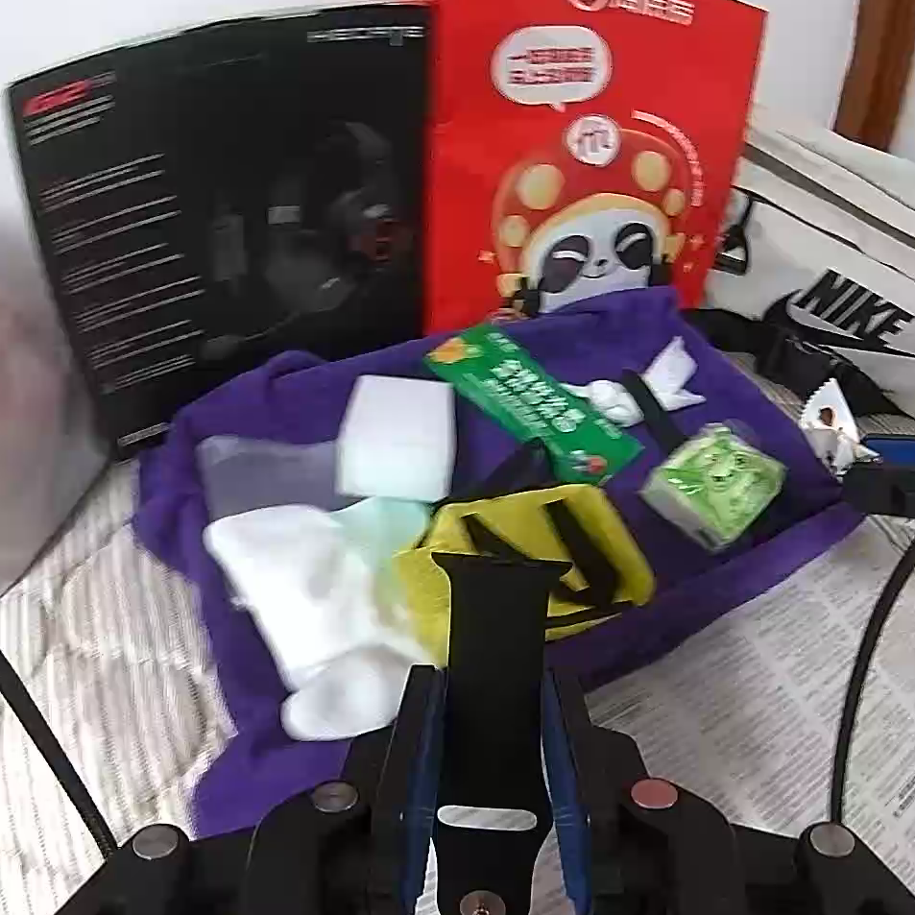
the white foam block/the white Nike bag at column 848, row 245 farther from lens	the white Nike bag
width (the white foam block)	2.1 inches
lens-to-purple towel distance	12.1 inches
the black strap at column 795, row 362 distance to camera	15.5 inches
